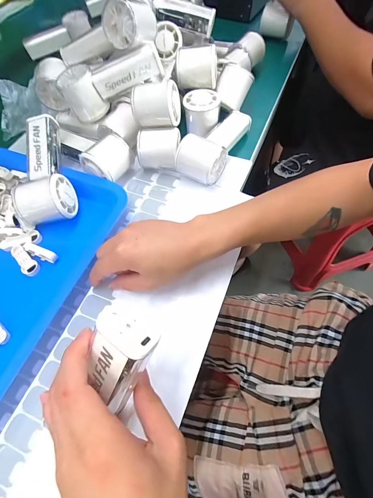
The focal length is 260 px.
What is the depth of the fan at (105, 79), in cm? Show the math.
Edge pixels: (66, 103), (159, 57)
True size ≈ 15.2 cm
Size in pixels = √((159 - 66)² + (103 - 57)²) = 104 px
Distance = focal length · true size / size in pixels = 260 · 15.2 / 104 = 38.0 cm
